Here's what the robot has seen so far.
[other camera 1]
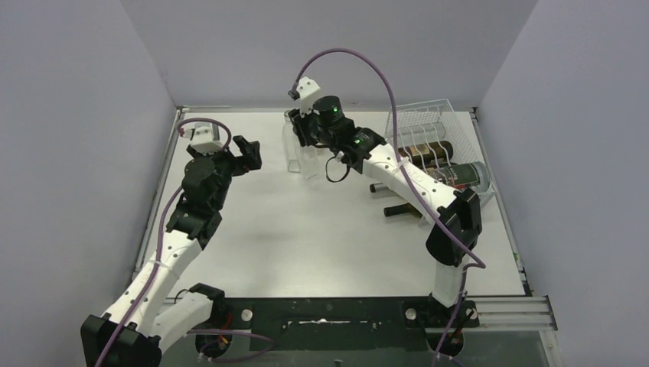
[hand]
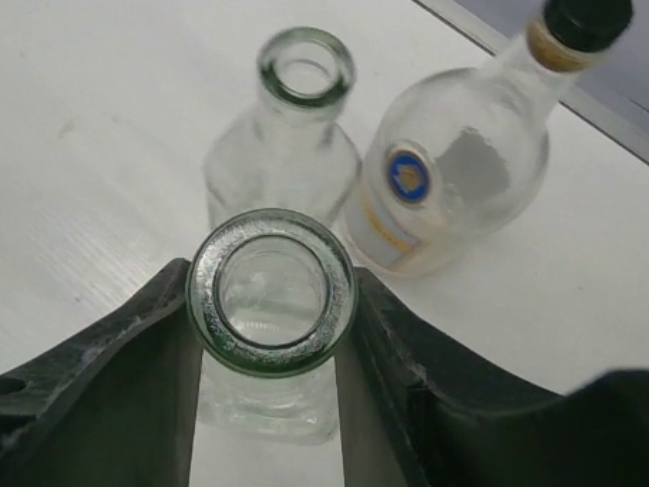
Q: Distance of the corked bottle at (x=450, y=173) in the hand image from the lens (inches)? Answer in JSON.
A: {"answer_in": 11.4}
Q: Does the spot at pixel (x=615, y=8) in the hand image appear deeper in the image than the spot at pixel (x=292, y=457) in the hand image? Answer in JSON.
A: {"answer": false}
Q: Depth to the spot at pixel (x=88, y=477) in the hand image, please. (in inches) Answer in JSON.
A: {"answer_in": 2.4}
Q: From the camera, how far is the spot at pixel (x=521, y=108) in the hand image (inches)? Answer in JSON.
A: {"answer_in": 10.1}
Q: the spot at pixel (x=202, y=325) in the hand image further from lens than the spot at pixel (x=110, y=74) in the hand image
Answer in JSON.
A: {"answer": false}
